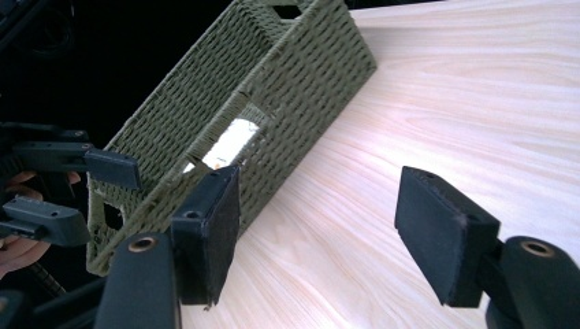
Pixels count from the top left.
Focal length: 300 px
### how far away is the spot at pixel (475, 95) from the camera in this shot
I'd estimate 0.271 m.

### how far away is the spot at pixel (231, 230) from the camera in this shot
I'd estimate 0.092 m.

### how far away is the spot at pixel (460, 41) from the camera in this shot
I'd estimate 0.314 m.

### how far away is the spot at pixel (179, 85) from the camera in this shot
I'd estimate 0.503 m.

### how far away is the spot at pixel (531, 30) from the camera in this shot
I'd estimate 0.270 m.

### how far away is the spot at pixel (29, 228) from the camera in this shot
I'd estimate 0.155 m.

